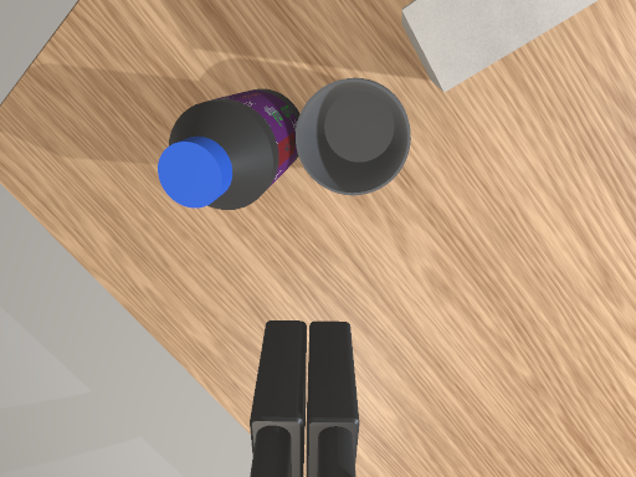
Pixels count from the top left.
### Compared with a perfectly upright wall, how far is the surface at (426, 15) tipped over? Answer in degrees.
90°

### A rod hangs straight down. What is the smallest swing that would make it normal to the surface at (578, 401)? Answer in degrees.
0°

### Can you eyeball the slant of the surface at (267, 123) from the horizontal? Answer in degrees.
89°

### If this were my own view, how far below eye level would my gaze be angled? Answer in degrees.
65°

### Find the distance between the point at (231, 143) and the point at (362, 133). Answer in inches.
4 inches

